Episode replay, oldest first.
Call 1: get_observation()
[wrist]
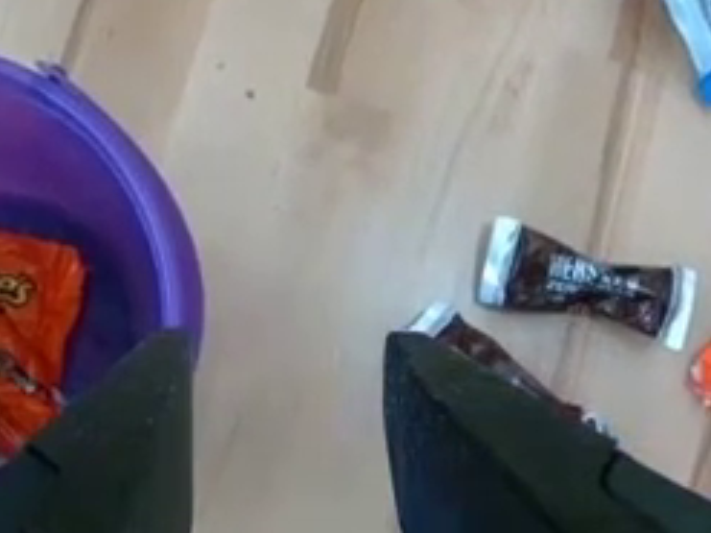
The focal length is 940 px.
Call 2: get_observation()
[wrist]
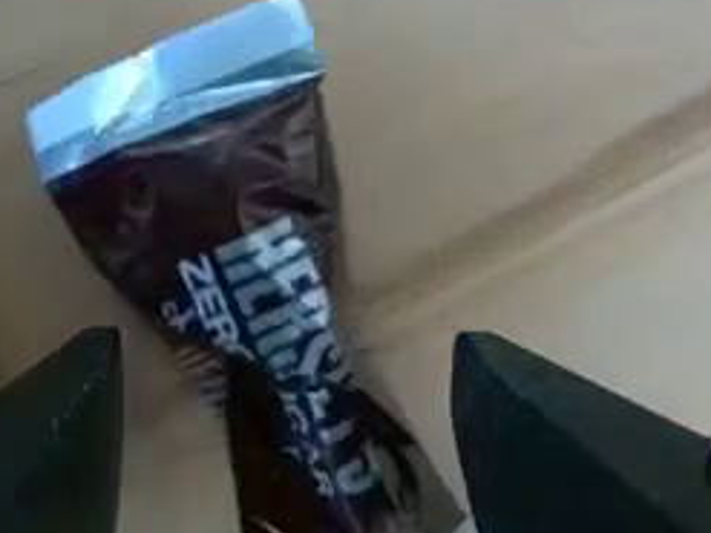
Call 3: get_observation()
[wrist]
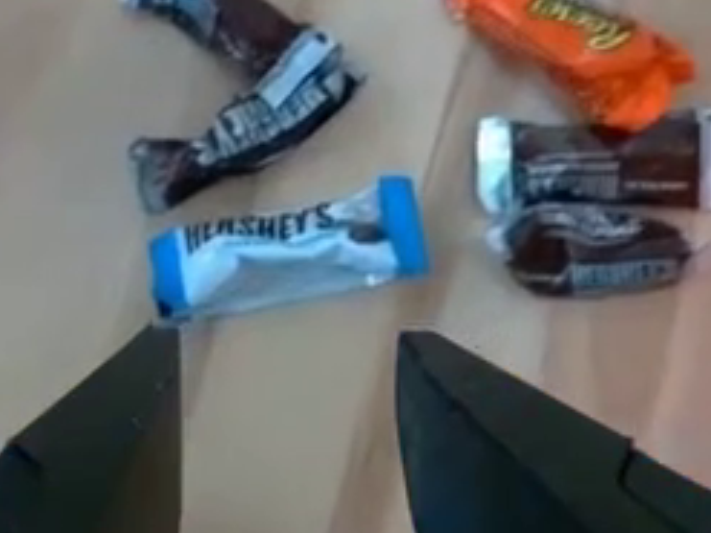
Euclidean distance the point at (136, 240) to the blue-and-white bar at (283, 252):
0.057 metres
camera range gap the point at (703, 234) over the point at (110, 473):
0.246 metres
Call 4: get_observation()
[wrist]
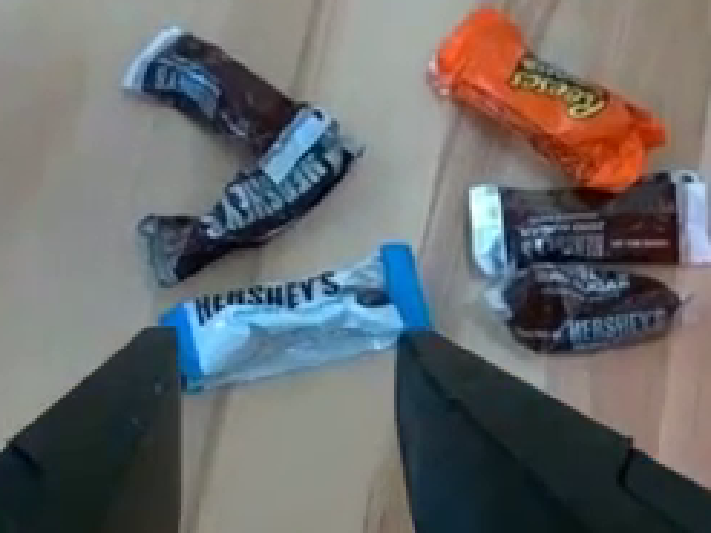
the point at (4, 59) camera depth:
0.335 metres
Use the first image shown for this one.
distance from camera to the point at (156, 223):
0.229 metres
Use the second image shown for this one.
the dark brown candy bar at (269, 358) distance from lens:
0.099 metres
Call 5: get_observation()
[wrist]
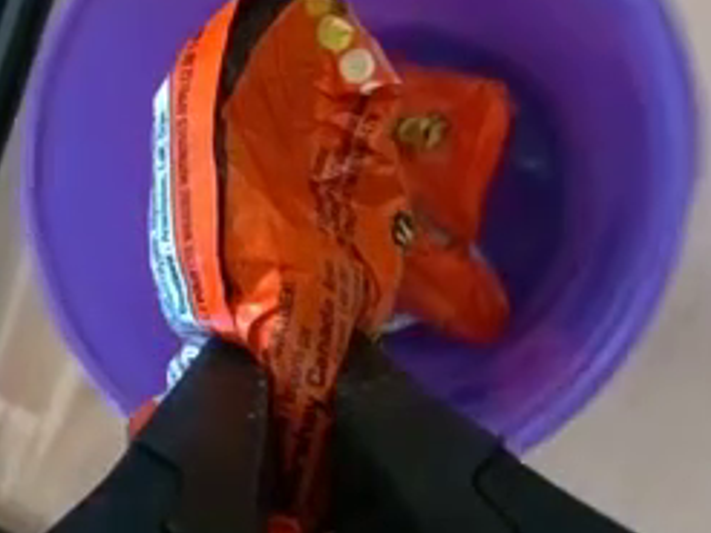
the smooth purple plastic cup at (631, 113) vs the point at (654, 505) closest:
the smooth purple plastic cup at (631, 113)
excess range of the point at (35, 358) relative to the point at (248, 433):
0.263 metres
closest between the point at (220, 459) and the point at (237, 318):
the point at (220, 459)
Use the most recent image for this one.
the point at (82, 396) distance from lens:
0.337 metres
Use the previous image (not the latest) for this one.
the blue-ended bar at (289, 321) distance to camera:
0.302 metres
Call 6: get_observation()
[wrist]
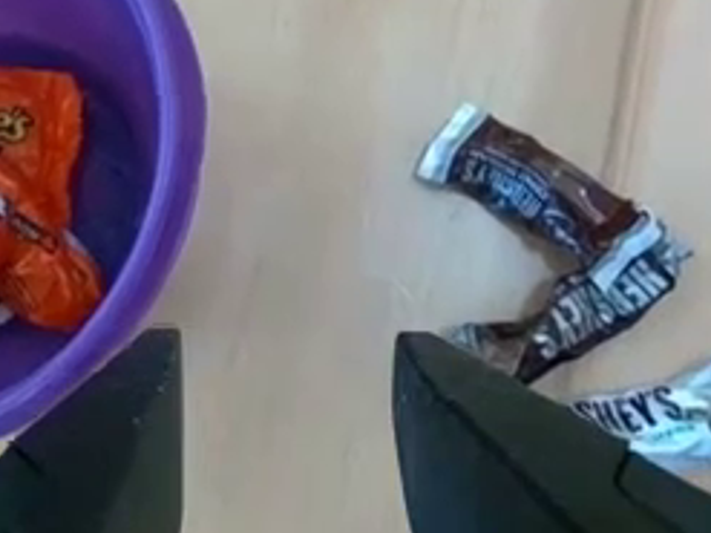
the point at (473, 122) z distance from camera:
0.319 metres
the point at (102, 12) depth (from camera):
0.245 metres
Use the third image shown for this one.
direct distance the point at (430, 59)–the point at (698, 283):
0.111 metres
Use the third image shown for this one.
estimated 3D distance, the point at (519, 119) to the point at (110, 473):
0.265 metres
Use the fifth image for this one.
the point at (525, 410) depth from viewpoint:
0.203 metres
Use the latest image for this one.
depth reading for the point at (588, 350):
0.313 metres
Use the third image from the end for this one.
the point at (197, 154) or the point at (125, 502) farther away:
the point at (197, 154)
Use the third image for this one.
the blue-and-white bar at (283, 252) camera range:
0.290 metres
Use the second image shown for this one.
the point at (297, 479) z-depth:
0.102 metres
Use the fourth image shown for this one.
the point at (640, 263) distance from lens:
0.332 metres
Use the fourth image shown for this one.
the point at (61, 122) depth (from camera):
0.333 metres
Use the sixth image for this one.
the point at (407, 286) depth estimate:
0.321 metres
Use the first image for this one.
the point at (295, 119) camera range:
0.355 metres
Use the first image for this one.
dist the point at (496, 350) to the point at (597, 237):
0.062 metres
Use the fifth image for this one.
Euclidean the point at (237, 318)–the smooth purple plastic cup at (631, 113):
0.139 metres
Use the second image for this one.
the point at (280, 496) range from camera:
0.103 metres
